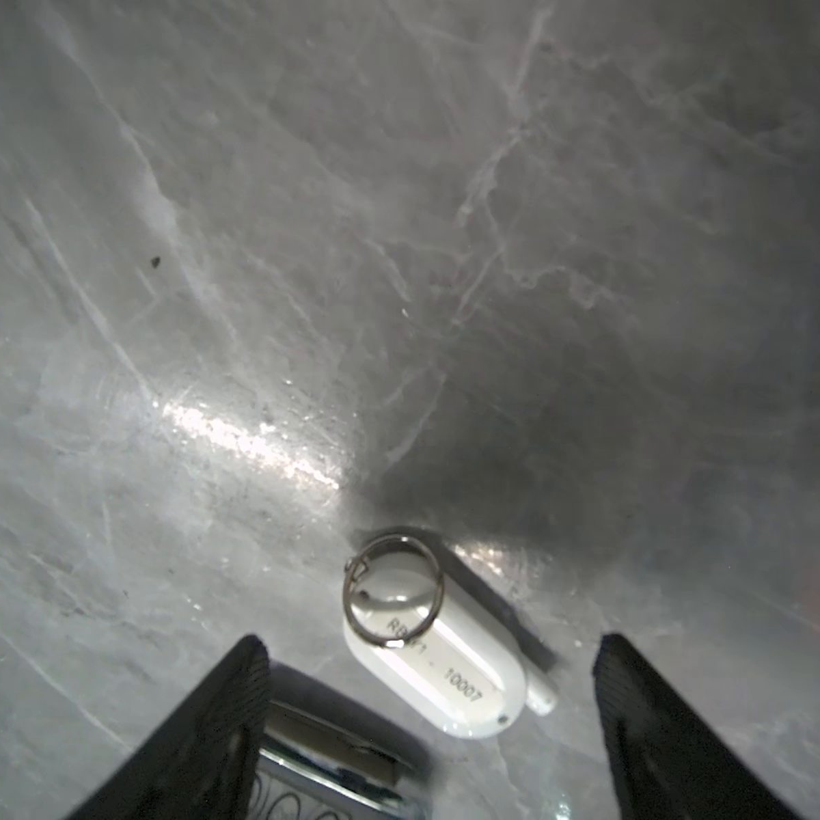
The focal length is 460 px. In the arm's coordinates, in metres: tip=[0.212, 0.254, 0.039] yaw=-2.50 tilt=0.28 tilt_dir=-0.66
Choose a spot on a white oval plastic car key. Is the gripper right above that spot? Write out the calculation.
White oval plastic car key: pixel (450, 675)
Spot straight below the gripper: (426, 594)
Error right in the image ≈ 0.007 m
Error up in the image ≈ -0.019 m
Image right, in the arm's axes = (cos(yaw), sin(yaw)) = (cos(-2.50), sin(-2.50)) = (-0.801, -0.598)
Image up, in the arm's axes = (-sin(yaw), cos(yaw)) = (0.598, -0.801)
Move = error right * image right + error up * image up = 0.007 * (-0.801, -0.598) + (-0.019) * (0.598, -0.801) = (-0.017, 0.011) m
Target = tip + move = (0.212, 0.254) + (-0.017, 0.011) = (0.195, 0.265) m
Distance to move = sqrt((-0.017)^2 + 0.011^2) = 0.02025 m
Lined up (within 0.02 m)? 0.02025 >= 0.02, so no
